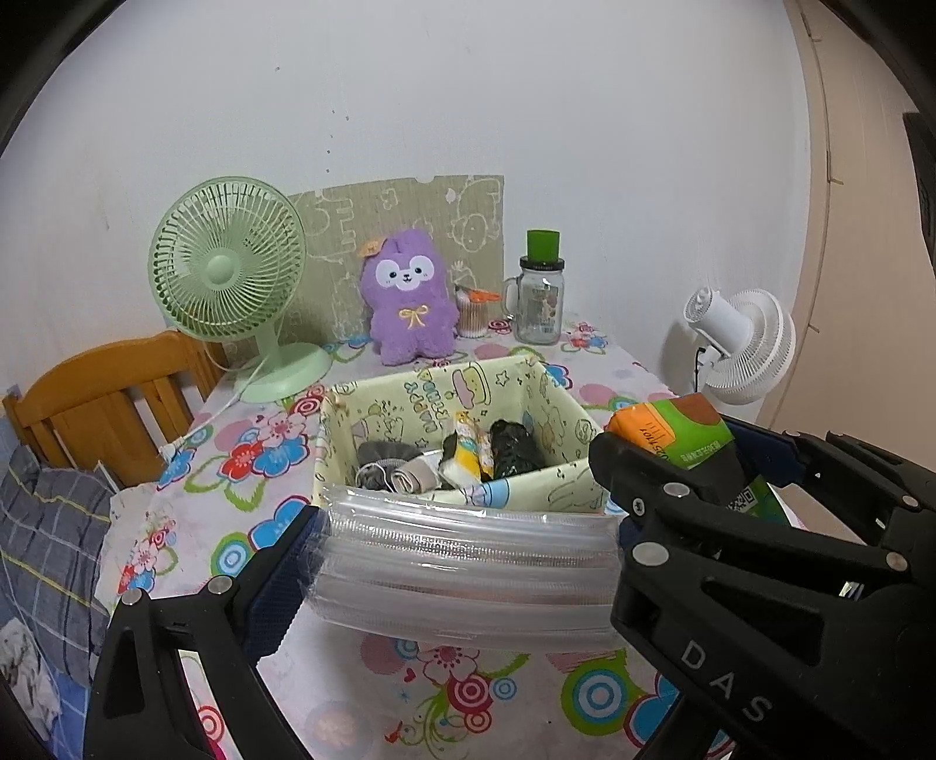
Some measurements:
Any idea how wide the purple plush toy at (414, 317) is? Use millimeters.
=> My estimate is 121 mm.
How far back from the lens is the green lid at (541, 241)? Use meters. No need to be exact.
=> Looks like 0.50 m.
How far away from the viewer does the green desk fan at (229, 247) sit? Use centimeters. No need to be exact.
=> I'd say 31 cm.
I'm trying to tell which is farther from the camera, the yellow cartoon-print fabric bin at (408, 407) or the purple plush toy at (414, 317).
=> It's the purple plush toy.
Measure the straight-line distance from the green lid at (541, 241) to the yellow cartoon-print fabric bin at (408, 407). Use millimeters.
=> Somewhere around 349 mm.
